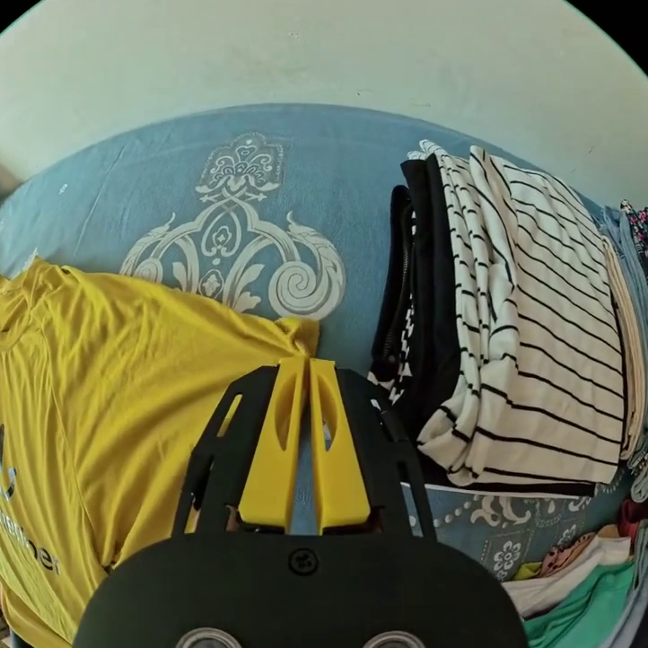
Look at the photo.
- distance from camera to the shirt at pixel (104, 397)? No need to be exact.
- Roughly 8 in
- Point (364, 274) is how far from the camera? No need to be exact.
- Roughly 11 in
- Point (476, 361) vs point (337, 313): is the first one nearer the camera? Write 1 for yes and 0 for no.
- 1
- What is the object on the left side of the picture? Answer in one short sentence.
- It is a yellow shirt with dark lettering.
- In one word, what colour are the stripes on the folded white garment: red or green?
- Black
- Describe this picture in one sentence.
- A black gripper with yellow fingers is held over a blue patterned surface with a spread-out yellow shirt on the left and folded clothes on the right.
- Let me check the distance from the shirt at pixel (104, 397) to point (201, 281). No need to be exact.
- Roughly 7 in
